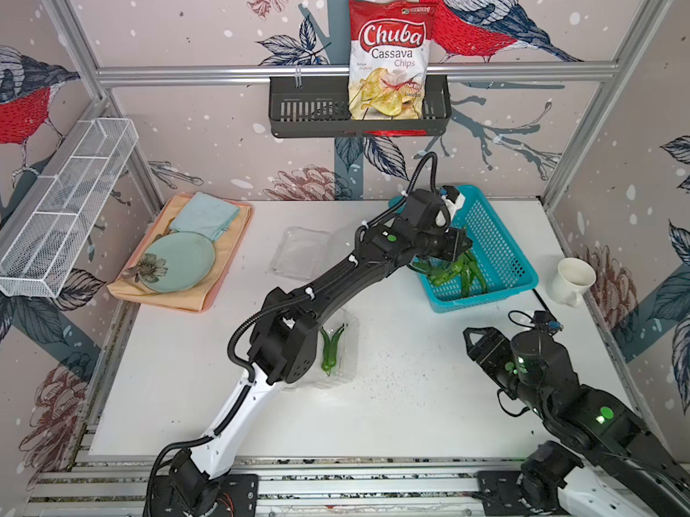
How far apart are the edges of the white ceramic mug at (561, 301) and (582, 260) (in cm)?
11.1
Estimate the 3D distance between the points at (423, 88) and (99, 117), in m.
0.726
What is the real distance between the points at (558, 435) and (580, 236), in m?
0.748
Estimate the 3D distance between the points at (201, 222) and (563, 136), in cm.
101.7
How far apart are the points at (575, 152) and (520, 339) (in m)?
0.749
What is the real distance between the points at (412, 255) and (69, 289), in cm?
72.5
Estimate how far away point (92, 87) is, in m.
0.942
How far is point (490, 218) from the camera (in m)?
1.063
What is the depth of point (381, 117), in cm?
88.5
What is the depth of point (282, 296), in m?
0.605
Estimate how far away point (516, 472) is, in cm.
76.6
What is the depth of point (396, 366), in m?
0.904
